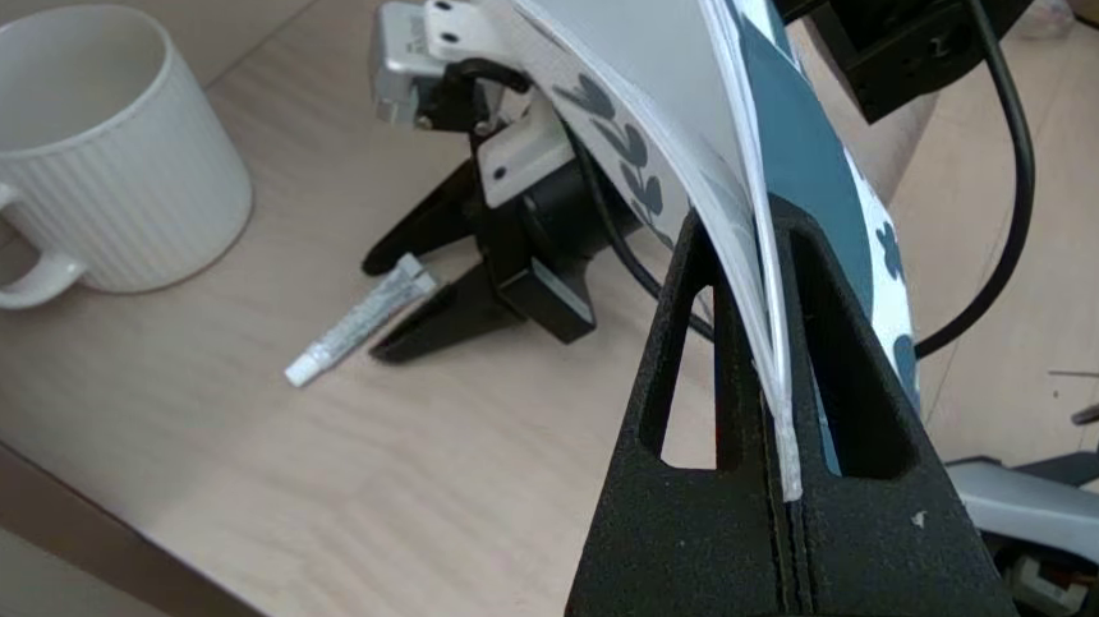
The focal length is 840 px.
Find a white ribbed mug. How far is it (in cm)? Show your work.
Pixel: (64, 107)
Opposite edges: (62, 8), (101, 290)
Size in pixels = √((101 - 62)² + (290 - 8)²) = 285 px
True size ≈ 12.8 cm
Depth = focal length × true size / size in pixels = 840 × 12.8 / 285 = 37.7 cm
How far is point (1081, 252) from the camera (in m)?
1.298
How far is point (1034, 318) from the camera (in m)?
1.222
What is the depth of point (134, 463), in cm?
33.4
